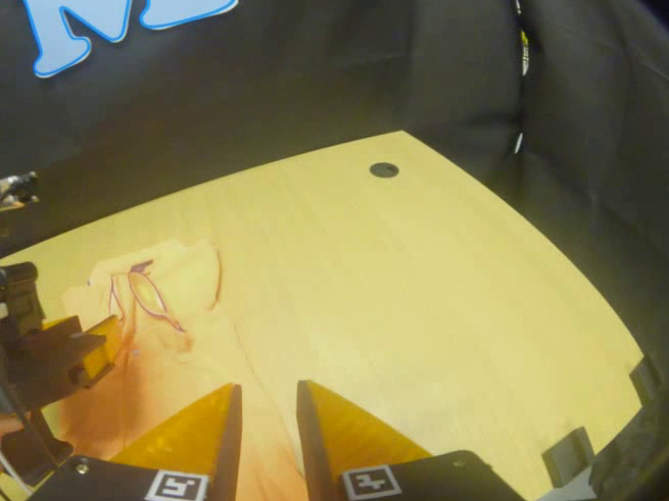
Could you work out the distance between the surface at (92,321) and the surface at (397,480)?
0.461 m
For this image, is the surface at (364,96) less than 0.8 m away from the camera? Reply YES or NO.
YES
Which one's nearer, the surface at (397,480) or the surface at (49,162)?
the surface at (397,480)
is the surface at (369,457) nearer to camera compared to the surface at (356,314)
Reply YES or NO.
YES
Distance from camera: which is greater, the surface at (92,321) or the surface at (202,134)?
the surface at (202,134)
